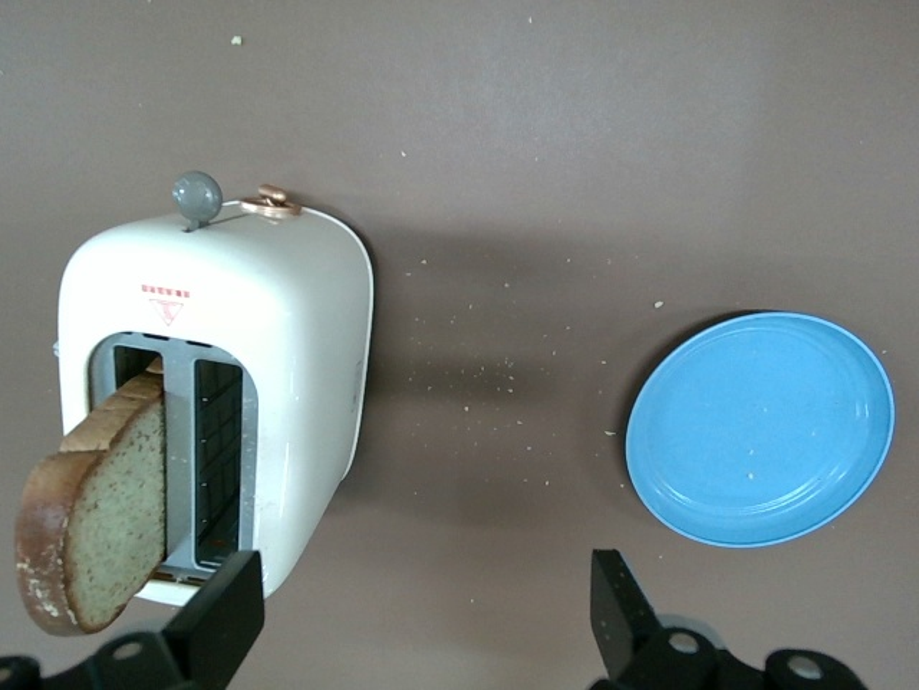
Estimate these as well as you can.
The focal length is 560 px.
does the toaster fall within 8 cm of gripper tips No.
From where this photo was taken, how far away is the bread? Give it in centimetres. Tell me briefly. Roughly 24.3 cm from the viewpoint.
Depth reading at the blue plate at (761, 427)? Give it in centimetres. Answer in a sentence. The depth is 43.8 cm.
L/R offset to the bread from the tips? Give it in centimetres. Tell me briefly. From here, 15.4 cm to the left.
Could you work out how far sideways the hand needs to shift to line up with the blue plate? Give it in centimetres. Tell me briefly. Estimate: 24.6 cm to the right.
